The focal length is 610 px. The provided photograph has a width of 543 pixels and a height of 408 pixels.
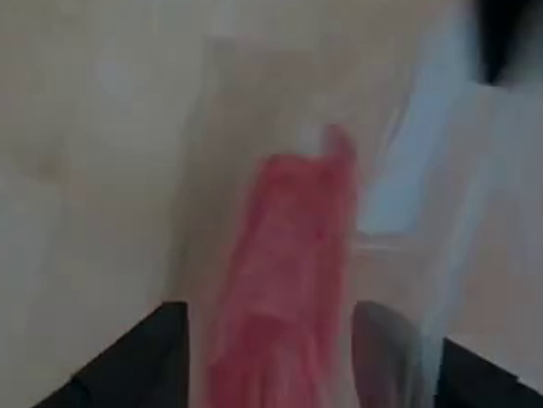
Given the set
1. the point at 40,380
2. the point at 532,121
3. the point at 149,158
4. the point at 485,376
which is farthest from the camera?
the point at 532,121

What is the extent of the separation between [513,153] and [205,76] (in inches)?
4.82

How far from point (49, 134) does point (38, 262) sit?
0.153 feet

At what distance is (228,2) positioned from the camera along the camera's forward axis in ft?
0.793

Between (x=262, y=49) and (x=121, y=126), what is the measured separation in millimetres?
62

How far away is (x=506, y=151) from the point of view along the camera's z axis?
24.6 cm

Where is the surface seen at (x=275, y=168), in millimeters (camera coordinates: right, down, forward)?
(1, -13, 226)

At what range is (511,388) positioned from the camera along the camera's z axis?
3.01 inches

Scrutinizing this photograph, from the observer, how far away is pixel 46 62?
0.222 m

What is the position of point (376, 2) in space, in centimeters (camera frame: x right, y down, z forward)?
(4.1, -8.0, 25.3)

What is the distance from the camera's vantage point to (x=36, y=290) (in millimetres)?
201

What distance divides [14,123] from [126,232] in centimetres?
5.7

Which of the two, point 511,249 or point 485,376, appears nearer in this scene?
point 485,376

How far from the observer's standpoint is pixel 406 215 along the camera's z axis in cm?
23.2

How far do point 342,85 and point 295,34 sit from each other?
0.027 m

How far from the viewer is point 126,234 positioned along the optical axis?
0.693 ft

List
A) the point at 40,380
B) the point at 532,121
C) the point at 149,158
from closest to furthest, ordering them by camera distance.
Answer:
the point at 40,380 → the point at 149,158 → the point at 532,121

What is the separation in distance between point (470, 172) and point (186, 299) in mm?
118

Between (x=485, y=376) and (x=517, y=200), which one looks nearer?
(x=485, y=376)

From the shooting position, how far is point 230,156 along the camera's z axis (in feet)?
0.740

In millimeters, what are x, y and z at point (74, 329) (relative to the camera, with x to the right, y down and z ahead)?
(-67, 42, 200)

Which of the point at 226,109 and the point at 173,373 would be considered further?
the point at 226,109

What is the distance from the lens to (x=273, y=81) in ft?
0.775
